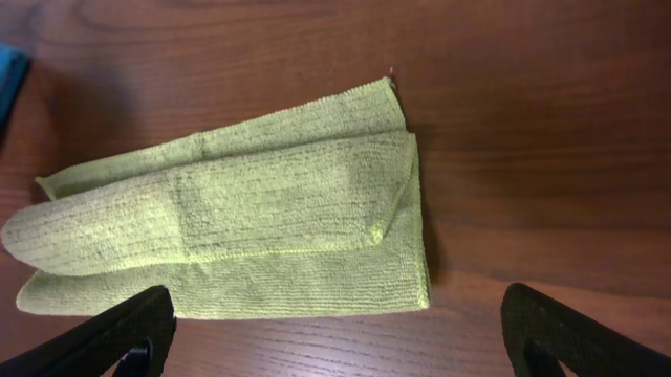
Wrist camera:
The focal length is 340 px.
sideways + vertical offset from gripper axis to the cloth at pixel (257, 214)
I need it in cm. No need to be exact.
Left 5 centimetres and down 3 centimetres.
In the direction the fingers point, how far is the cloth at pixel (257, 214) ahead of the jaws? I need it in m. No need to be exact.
0.11 metres.
